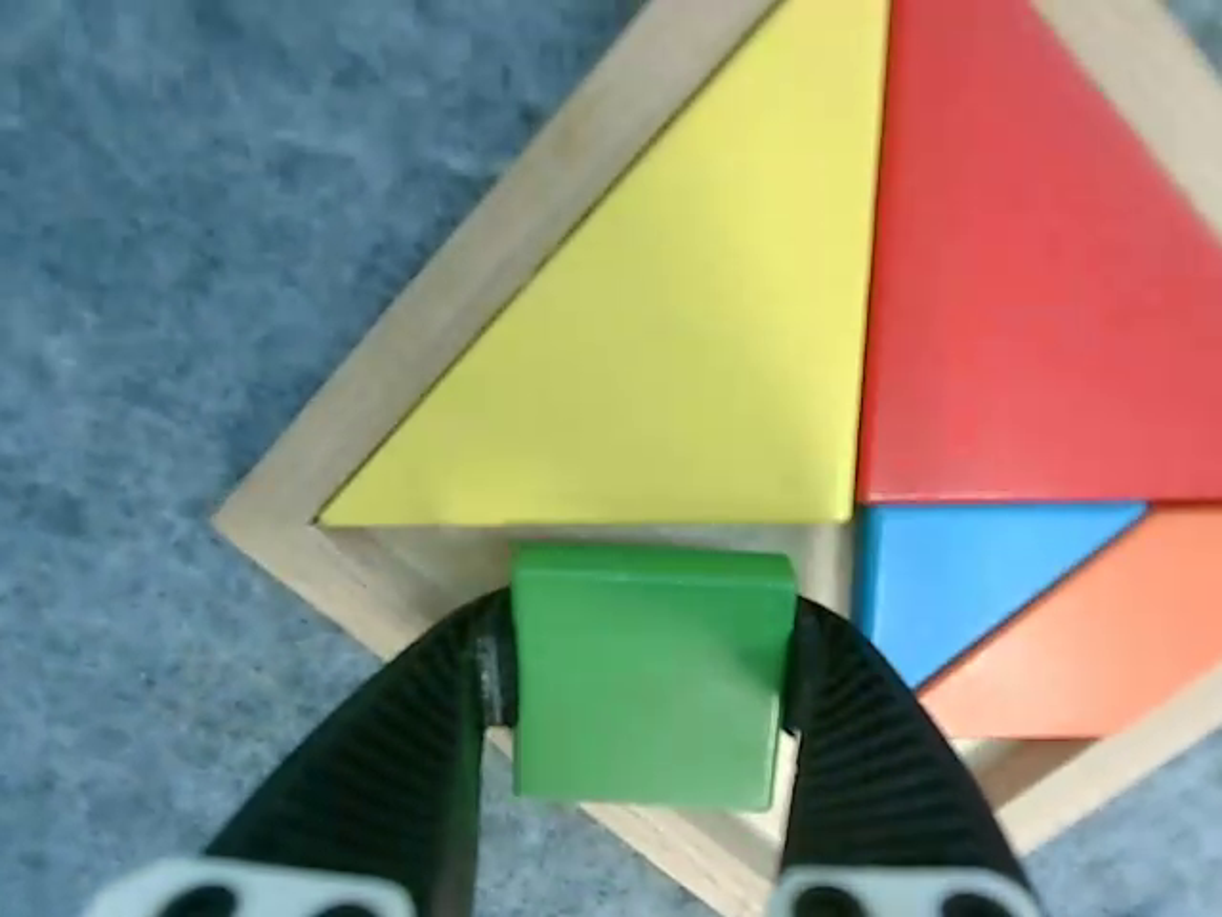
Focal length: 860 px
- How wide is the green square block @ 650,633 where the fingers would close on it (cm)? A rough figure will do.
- 3 cm
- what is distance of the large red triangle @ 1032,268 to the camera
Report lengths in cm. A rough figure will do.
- 10 cm
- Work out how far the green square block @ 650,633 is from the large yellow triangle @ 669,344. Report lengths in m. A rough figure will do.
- 0.04 m
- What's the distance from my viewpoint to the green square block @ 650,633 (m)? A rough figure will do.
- 0.11 m
